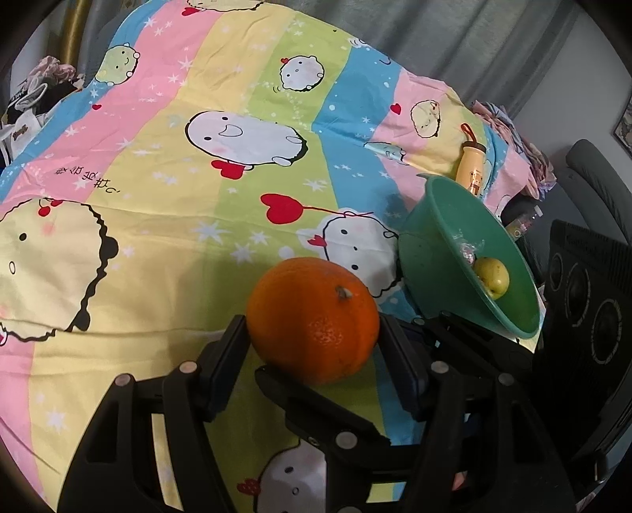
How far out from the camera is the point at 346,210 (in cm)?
26.1

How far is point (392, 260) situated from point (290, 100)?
0.323m

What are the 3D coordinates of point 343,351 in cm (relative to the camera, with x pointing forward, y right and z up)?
(9.0, 1.0, -3.7)

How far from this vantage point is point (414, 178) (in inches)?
16.06

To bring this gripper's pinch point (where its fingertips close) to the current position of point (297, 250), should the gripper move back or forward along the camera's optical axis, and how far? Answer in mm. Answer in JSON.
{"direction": "forward", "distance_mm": 68}

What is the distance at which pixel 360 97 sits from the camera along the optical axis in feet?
1.230

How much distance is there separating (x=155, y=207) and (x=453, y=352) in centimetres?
23.0

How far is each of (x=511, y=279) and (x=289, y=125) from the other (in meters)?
0.417

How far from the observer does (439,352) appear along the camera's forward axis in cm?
11.4

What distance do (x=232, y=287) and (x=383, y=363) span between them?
12.2cm

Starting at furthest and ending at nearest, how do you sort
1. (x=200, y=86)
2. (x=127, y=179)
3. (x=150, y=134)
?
(x=200, y=86) > (x=150, y=134) > (x=127, y=179)

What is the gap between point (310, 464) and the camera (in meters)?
0.103

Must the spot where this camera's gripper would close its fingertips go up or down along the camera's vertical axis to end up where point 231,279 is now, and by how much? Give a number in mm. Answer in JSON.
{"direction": "up", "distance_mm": 20}

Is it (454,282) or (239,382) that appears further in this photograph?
(454,282)

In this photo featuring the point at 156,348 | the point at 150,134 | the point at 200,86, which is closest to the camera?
the point at 156,348

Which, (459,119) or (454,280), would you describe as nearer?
(454,280)

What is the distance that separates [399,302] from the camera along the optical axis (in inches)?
8.17

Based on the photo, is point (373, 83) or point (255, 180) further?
point (373, 83)

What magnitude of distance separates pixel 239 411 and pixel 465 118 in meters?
0.698

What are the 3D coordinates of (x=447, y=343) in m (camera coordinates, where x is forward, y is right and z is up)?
(0.111, 0.070, -0.046)

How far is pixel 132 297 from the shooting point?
118 mm

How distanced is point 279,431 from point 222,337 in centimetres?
7.2

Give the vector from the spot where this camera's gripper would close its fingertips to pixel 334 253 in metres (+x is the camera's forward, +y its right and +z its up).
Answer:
(0.083, 0.016, 0.039)

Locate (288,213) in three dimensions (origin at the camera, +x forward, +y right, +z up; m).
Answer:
(0.222, -0.026, 0.042)

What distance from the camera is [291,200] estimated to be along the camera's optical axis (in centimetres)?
23.4

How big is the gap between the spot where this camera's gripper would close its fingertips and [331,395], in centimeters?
5.4

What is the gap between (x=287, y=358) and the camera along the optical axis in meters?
0.088
